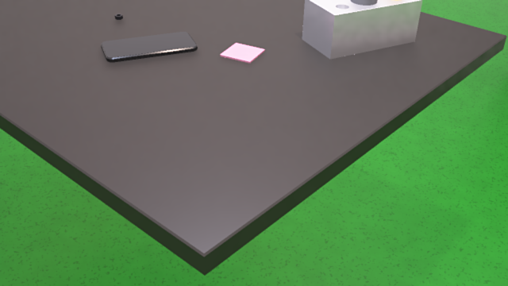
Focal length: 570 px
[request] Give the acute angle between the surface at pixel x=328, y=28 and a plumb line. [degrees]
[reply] ~0 degrees
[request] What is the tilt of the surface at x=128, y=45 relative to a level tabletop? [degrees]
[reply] ~0 degrees
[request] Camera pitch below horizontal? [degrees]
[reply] ~33 degrees
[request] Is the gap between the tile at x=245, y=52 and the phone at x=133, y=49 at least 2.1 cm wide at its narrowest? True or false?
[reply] True
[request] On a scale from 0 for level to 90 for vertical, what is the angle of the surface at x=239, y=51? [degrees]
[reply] ~0 degrees
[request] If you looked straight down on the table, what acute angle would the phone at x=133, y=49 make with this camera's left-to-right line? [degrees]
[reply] ~21 degrees
